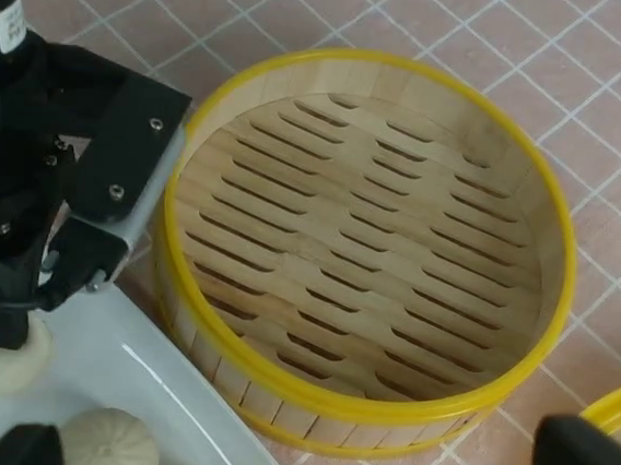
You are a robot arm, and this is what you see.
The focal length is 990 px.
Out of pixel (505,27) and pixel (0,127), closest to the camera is pixel (0,127).
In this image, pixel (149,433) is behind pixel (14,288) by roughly 9 cm.
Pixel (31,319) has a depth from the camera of 49 cm.
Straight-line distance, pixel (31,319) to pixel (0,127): 14 cm.
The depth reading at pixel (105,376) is 52 cm.
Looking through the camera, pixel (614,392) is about 54 cm away.
